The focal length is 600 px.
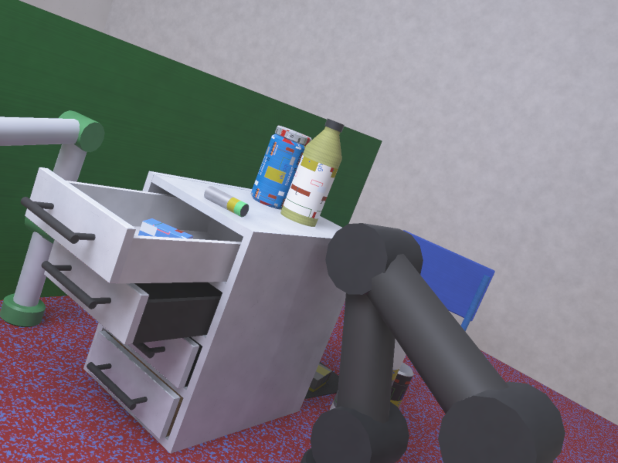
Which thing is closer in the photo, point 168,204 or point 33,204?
point 33,204

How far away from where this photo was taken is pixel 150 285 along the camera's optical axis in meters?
0.934

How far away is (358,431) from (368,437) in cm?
1.9

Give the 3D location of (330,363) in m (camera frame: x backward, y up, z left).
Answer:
(-1.407, -0.310, -0.050)

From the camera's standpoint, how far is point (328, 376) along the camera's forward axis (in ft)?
4.198

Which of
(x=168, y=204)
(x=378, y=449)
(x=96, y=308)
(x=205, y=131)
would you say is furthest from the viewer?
(x=205, y=131)

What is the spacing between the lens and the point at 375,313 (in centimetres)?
87.5

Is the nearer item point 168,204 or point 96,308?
point 96,308

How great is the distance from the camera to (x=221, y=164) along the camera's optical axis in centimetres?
157.2

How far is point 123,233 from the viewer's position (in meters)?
0.659

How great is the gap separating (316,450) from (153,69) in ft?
2.785

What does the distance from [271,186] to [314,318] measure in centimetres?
23.6

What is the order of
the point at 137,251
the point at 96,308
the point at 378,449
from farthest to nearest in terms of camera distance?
the point at 378,449, the point at 96,308, the point at 137,251

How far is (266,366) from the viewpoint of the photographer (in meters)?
0.966

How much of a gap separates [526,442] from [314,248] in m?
0.430

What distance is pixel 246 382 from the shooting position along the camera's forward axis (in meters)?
0.939

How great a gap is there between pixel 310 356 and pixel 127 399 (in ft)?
1.107

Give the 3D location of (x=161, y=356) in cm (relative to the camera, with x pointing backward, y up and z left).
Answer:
(-86.6, -18.2, 21.3)

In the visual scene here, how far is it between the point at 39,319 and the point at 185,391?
0.378 meters

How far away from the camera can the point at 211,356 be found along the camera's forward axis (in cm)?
83.9

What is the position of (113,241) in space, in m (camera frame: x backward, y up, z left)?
(-0.669, -0.012, 0.219)

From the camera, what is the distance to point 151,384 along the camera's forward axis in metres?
0.875

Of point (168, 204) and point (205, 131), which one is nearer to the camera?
point (168, 204)
